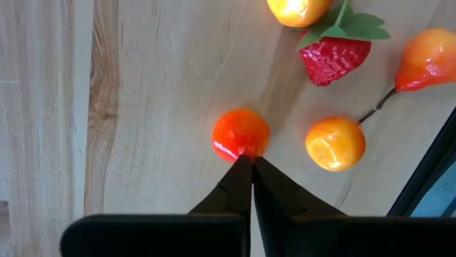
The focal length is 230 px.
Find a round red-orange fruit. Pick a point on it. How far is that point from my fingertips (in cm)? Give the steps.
Where the fingertips would meet: at (250, 170), depth: about 11.0 cm
Round red-orange fruit: at (241, 133), depth: about 11.8 cm
Ahead = object depth - fingertip depth = 11.8 - 11.0 = 0.8 cm
Right of the fingertips: about -0.4 cm
Down from the fingertips: about -1.7 cm
Distance = sqrt(ahead^2 + right^2 + down^2) = sqrt(0.8^2 + (-0.4)^2 + (-1.7)^2) = 1.9 cm
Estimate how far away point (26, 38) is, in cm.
11.0
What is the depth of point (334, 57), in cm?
10.6
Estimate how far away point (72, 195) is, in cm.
14.6
